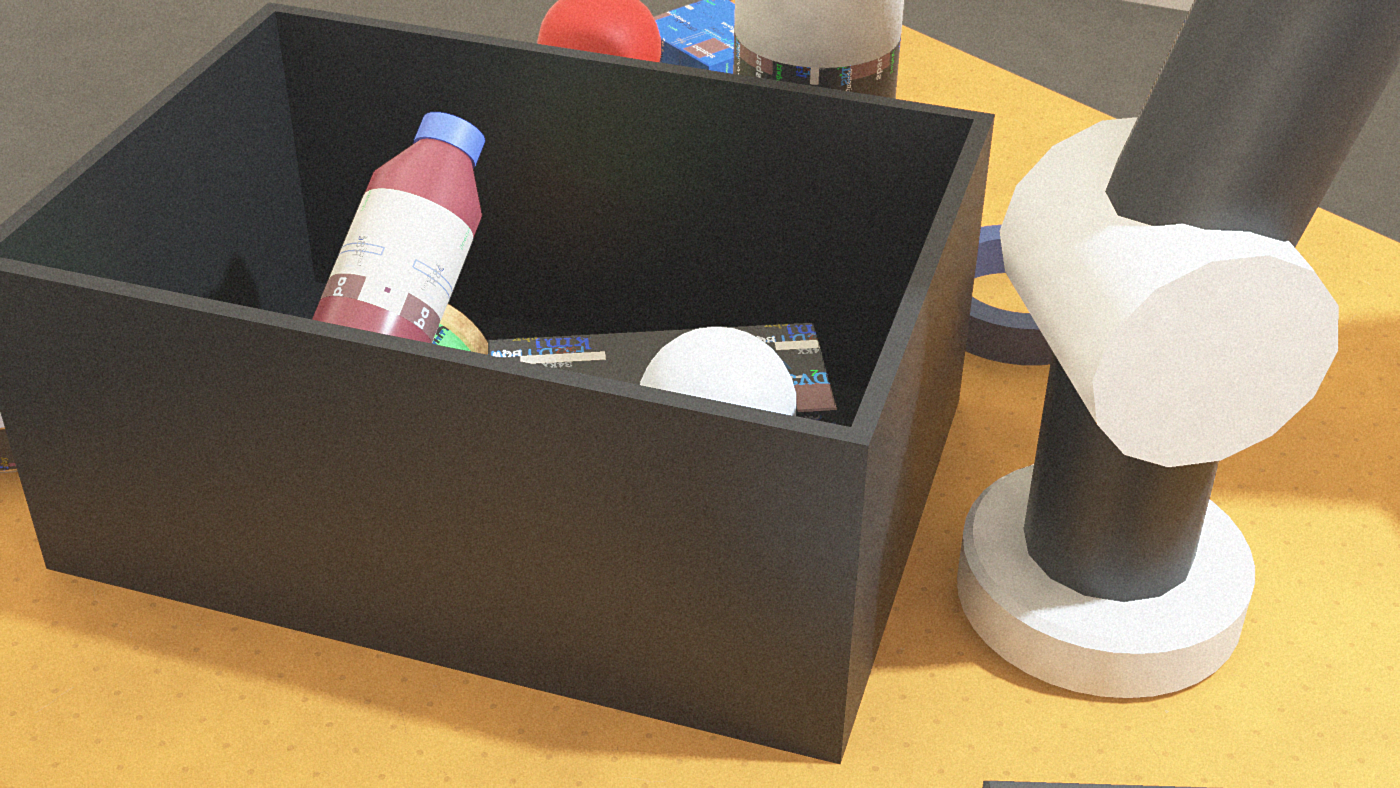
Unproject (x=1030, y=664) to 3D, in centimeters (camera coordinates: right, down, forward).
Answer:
(14.3, 11.7, 75.8)

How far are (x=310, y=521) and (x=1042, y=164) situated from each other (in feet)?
1.111

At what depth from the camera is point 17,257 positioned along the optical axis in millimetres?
736

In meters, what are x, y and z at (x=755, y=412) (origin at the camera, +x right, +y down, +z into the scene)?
(0.020, 0.007, 0.637)

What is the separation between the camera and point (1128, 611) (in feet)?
2.458

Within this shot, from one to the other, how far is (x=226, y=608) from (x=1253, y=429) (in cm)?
45.1

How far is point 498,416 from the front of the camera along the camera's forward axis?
66.9 centimetres

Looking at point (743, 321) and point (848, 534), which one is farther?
point (743, 321)

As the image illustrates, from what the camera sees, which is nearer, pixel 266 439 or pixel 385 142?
pixel 266 439

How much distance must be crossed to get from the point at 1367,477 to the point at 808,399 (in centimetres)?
30.7

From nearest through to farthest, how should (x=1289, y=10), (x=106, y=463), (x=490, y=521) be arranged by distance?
(x=1289, y=10) → (x=490, y=521) → (x=106, y=463)

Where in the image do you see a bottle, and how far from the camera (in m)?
(409, 236), 0.766 m

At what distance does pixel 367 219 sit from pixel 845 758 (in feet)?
1.022

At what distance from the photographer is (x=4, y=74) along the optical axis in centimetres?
315.4

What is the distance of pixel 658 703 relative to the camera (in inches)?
29.05

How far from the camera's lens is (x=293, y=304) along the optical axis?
98.2 centimetres

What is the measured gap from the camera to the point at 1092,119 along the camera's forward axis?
1172 mm

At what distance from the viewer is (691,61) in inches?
46.70
